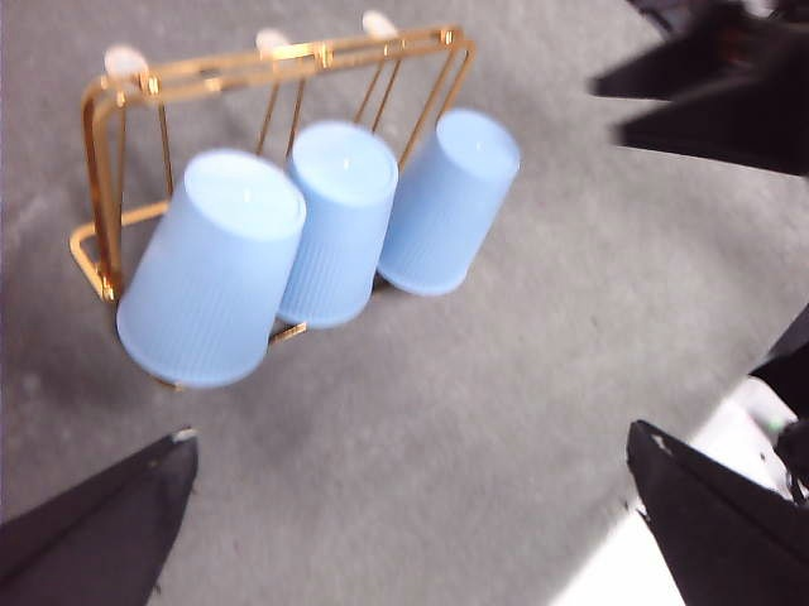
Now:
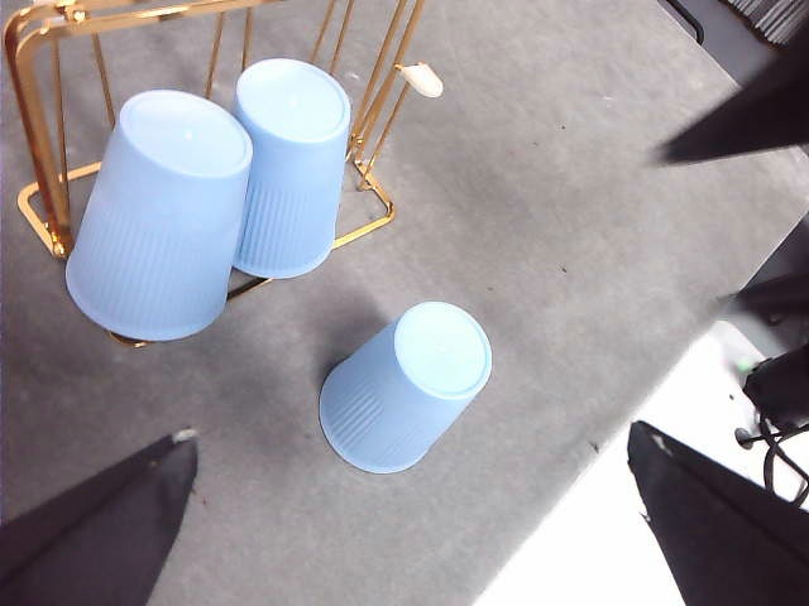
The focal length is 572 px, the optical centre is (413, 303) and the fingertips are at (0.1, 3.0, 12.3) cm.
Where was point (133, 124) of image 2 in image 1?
[197, 185]
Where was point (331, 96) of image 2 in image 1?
[381, 159]
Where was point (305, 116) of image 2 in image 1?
[357, 179]
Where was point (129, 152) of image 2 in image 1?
[191, 211]
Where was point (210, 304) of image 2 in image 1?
[252, 355]
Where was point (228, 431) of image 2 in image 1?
[261, 475]
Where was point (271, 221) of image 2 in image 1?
[316, 274]
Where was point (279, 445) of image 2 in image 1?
[311, 492]
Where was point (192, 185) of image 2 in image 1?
[247, 243]
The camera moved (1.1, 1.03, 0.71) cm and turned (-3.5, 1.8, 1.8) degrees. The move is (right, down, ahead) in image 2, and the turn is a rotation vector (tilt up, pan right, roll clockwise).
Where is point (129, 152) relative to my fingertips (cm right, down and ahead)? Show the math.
In image 1: (191, 211)
Lens distortion: small
Corrected for the turn = (191, 211) rotated by (3.5, -1.8, -1.8) degrees = (164, 181)
Parallax in x = 164 − 129 = 35 px
Pixels from centre = 164 − 413 = -249 px
Depth = (focal length × move right − pixels from centre × move ahead) / parallax = (572 × 1.1 − (-249) × 0.71) / 35 = (629.2 − (-176.79)) / 35 = 805.99 / 35 = 23.0 cm
Right of the camera = (x − centre x) × depth / focal length = (129 − 413) × 23.0 / 572 = -11.4 cm
Down from the camera = (y − centre y) × depth / focal length = (152 − 303) × 23.0 / 572 = -6.1 cm
From the fingertips = (right, down, depth) − fingertips = (-11.4, -6.1, 23.0) − (0.1, 3.0, 12.3) = (-11.5, -9.1, 10.7) cm
Between the fingers? no
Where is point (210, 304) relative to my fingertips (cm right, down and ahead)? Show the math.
In image 1: (252, 355)
Lens distortion: small
Corrected for the turn = (252, 355) rotated by (3.5, -1.8, -1.8) degrees = (234, 326)
Parallax in x = 234 − 210 = 24 px
Pixels from centre = 234 − 413 = -179 px
Depth = (focal length × move right − pixels from centre × move ahead) / parallax = (572 × 1.1 − (-179) × 0.71) / 24 = (629.2 − (-127.09)) / 24 = 756.29 / 24 = 31.5 cm
Right of the camera = (x − centre x) × depth / focal length = (210 − 413) × 31.5 / 572 = -11.2 cm
Down from the camera = (y − centre y) × depth / focal length = (304 − 303) × 31.5 / 572 = 0.1 cm
From the fingertips = (right, down, depth) − fingertips = (-11.2, 0.1, 31.5) − (0.1, 3.0, 12.3) = (-11.3, -2.9, 19.2) cm
Between the fingers? no
